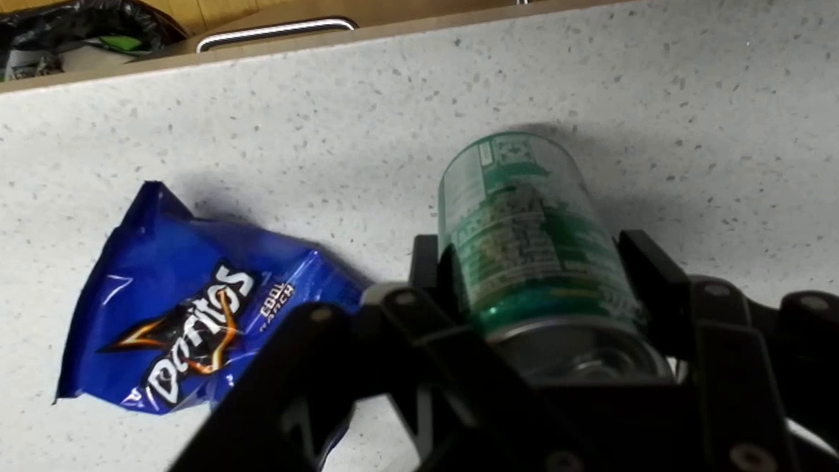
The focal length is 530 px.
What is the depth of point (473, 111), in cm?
21.3
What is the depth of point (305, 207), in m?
0.239
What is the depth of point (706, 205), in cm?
22.6
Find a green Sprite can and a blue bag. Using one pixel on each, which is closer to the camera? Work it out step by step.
Green Sprite can: at (551, 304), depth ≈ 11.9 cm
Blue bag: at (197, 282), depth ≈ 22.9 cm
Comparison: 11.9 < 22.9
Answer: green Sprite can
